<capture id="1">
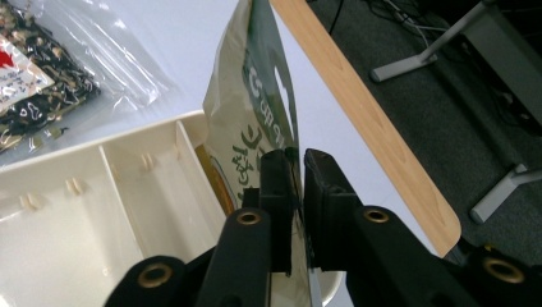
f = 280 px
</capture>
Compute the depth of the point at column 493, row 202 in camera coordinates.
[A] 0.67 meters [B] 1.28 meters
[B] 1.28 meters

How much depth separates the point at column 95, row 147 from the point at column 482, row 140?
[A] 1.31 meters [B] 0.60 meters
[A] 1.31 meters

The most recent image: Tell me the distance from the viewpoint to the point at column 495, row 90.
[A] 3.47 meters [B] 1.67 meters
[B] 1.67 meters

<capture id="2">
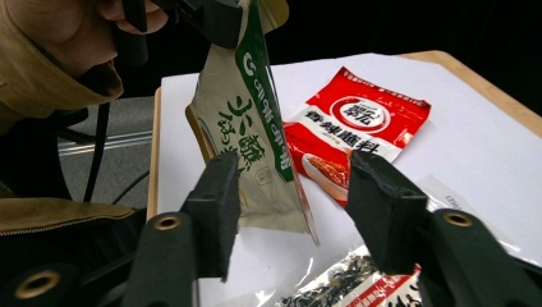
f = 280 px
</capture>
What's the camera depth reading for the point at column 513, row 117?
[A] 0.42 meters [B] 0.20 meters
[A] 0.42 meters

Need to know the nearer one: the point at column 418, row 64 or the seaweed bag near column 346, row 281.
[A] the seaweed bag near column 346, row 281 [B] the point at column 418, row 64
[A] the seaweed bag near column 346, row 281

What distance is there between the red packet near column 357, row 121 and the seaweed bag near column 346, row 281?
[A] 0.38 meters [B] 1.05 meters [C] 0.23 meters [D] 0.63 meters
[C] 0.23 meters

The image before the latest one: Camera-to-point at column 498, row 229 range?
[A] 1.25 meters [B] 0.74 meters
[A] 1.25 meters

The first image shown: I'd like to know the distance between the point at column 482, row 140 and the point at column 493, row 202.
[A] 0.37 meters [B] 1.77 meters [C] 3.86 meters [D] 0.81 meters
[A] 0.37 meters

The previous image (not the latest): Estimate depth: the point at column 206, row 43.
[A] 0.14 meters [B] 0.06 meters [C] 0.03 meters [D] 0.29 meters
[D] 0.29 meters

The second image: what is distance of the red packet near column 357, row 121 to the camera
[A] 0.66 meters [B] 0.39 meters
[B] 0.39 meters

